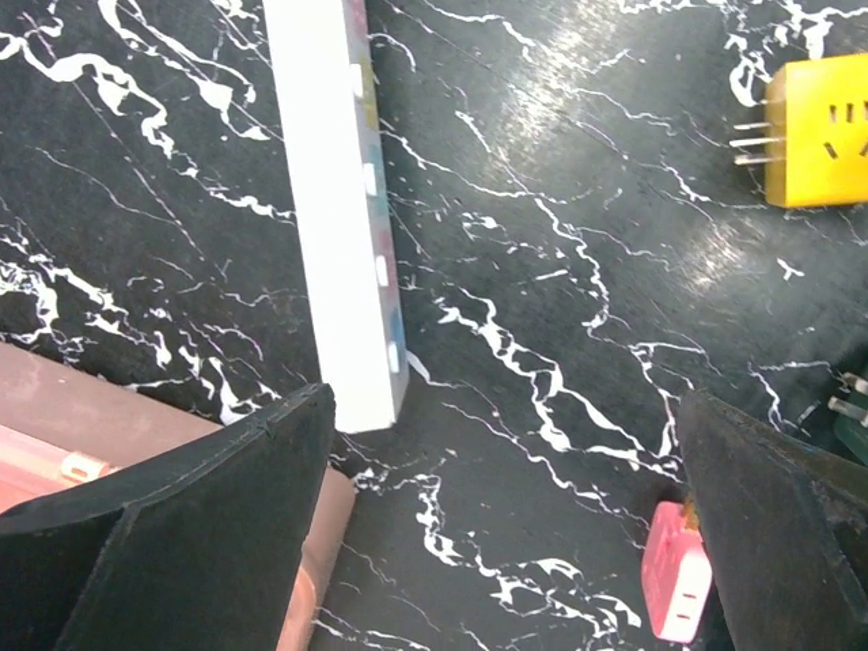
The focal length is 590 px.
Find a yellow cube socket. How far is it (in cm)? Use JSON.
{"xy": [856, 106], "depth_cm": 23.8}
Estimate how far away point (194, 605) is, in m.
0.087
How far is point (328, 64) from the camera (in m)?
0.240
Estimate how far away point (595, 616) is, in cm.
37.8
